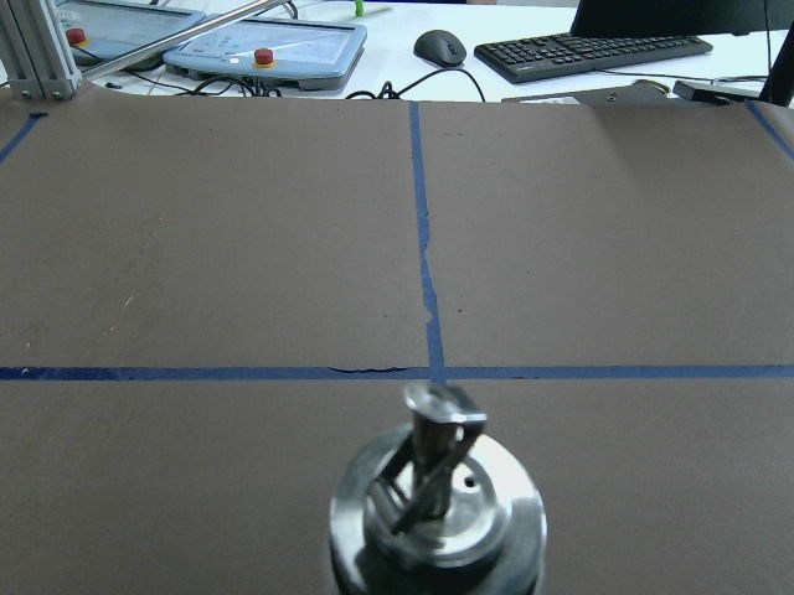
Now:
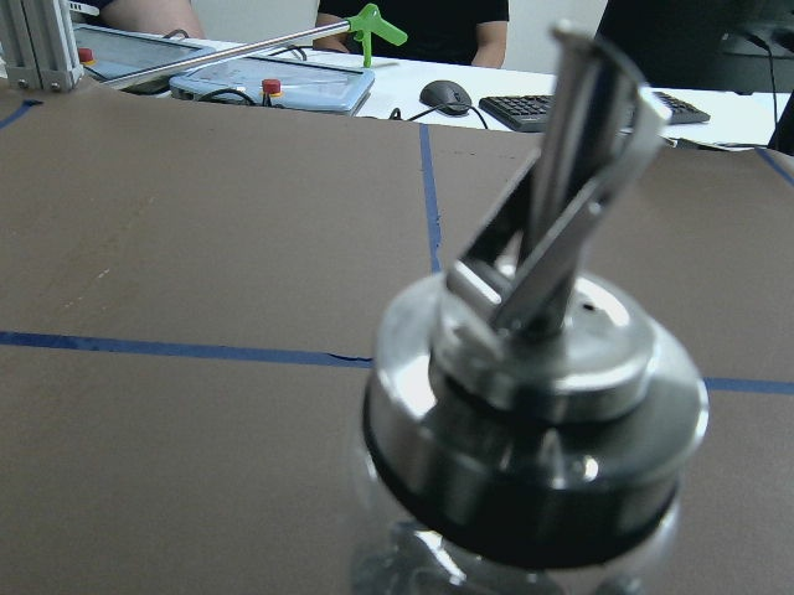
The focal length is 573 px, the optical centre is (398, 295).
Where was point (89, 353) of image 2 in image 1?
[127, 383]
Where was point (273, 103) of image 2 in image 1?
[266, 79]
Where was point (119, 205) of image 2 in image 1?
[134, 225]
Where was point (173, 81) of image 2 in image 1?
[166, 56]
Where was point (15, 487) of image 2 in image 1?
[85, 511]
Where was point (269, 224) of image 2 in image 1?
[271, 235]
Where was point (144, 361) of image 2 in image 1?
[174, 387]
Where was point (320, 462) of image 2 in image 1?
[328, 472]
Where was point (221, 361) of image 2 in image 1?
[239, 382]
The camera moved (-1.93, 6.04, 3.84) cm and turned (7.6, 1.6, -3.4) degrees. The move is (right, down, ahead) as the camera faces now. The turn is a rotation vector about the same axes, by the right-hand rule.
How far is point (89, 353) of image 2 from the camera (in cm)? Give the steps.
Match in image 1: (127, 383)
Lens distortion: small
Corrected for the turn = (127, 383) rotated by (-7.6, -1.6, 3.4) degrees = (92, 447)
Parallax in y = 447 - 353 = 94 px
Pixels from centre = 447 - 295 = 152 px
Depth = (focal length × move down - pixels from centre × move ahead) / parallax = (573 × 6.04 - 152 × 3.84) / 94 = (3460.92 - 583.68) / 94 = 2877.24 / 94 = 30.6 cm
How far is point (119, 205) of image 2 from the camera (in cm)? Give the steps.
Match in image 1: (134, 225)
Lens distortion: small
Corrected for the turn = (134, 225) rotated by (-7.6, -1.6, 3.4) degrees = (119, 285)
Parallax in y = 285 - 205 = 80 px
Pixels from centre = 285 - 295 = -10 px
Depth = (focal length × move down - pixels from centre × move ahead) / parallax = (573 × 6.04 - (-10) × 3.84) / 80 = (3460.92 - (-38.4)) / 80 = 3499.32 / 80 = 43.7 cm
